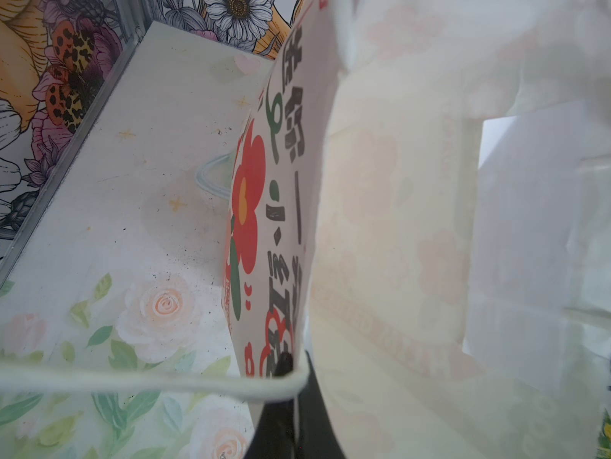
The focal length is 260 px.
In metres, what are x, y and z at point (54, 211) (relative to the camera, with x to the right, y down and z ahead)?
(-0.337, -0.023, 0.332)

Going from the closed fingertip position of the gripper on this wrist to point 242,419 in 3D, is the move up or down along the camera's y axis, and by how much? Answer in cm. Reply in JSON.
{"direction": "down", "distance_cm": 16.5}

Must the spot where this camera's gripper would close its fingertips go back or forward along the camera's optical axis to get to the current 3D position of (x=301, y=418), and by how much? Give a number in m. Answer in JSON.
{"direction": "back", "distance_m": 0.027}

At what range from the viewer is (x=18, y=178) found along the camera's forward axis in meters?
0.331

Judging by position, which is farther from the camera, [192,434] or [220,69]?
[220,69]

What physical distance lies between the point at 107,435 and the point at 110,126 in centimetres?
38.8

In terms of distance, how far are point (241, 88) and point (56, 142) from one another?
1.007 feet

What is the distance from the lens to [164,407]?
297 mm

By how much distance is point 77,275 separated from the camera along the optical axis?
1.035 ft

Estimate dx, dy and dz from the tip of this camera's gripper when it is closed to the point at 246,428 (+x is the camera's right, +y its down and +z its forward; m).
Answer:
(-0.067, 0.173, 0.216)

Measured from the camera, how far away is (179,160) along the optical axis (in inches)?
15.73

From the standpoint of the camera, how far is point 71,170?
35.4cm

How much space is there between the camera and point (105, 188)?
358mm

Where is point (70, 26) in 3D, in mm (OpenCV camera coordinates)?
(-347, -279, 358)

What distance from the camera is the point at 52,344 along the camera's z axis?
28.7cm

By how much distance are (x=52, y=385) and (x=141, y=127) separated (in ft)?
1.101

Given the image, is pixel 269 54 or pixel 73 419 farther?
pixel 269 54

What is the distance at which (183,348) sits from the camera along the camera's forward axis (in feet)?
1.049

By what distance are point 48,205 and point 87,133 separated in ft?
0.386

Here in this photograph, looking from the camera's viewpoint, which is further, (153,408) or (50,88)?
(50,88)

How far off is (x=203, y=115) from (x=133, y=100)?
0.371 feet

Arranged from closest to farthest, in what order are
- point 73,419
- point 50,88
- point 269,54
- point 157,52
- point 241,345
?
point 241,345, point 73,419, point 50,88, point 157,52, point 269,54

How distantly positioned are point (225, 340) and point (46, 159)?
0.369m

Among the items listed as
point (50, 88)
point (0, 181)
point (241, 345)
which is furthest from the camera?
point (50, 88)

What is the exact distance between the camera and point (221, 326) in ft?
1.113

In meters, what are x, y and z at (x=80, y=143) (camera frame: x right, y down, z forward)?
(-0.344, -0.122, 0.376)

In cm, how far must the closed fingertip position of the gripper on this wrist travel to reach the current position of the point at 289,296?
2.5
